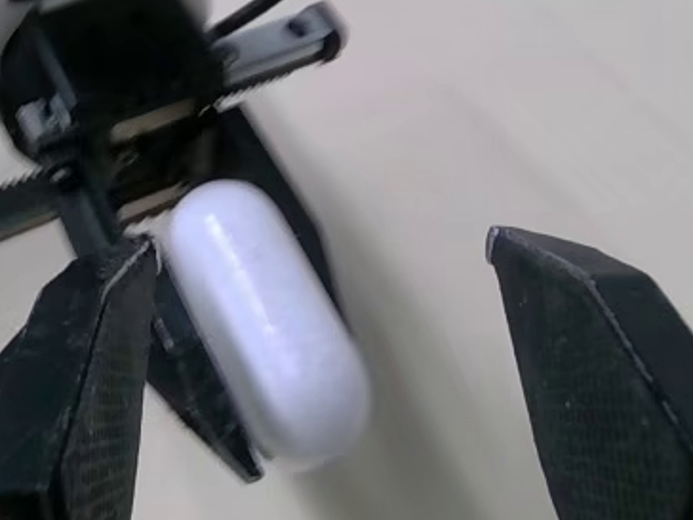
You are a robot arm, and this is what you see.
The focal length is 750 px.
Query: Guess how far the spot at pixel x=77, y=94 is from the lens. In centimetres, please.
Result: 14.0
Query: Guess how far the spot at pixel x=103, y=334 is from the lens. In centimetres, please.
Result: 7.3
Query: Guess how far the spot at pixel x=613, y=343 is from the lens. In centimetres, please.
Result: 7.4
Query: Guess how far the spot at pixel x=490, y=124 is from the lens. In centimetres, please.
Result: 32.7
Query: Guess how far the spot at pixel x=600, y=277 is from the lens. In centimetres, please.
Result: 8.1
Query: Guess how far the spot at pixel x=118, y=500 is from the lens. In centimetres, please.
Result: 7.7
